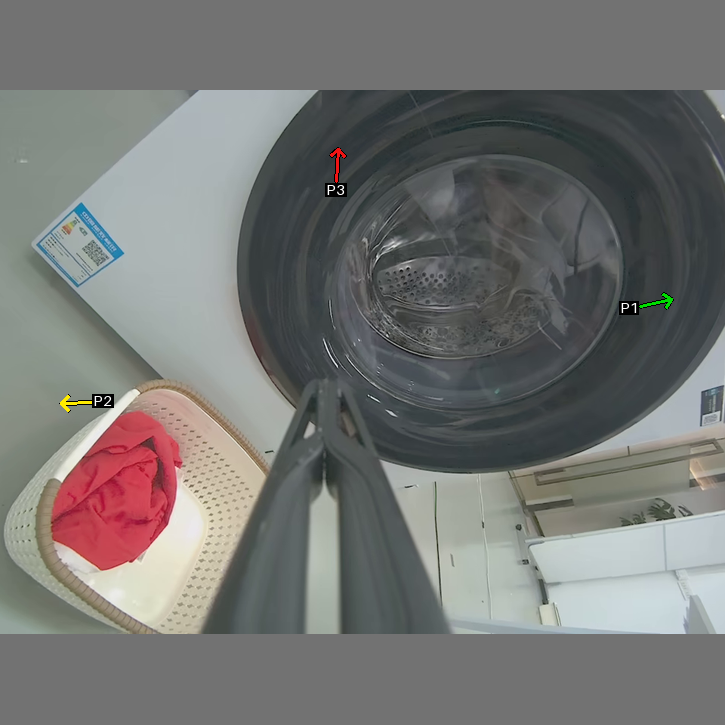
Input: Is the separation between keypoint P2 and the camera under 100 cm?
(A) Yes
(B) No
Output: (A)
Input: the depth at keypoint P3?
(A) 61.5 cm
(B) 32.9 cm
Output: (B)
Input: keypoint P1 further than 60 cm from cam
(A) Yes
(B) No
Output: (B)
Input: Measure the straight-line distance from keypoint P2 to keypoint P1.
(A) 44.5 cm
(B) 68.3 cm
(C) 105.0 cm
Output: (B)
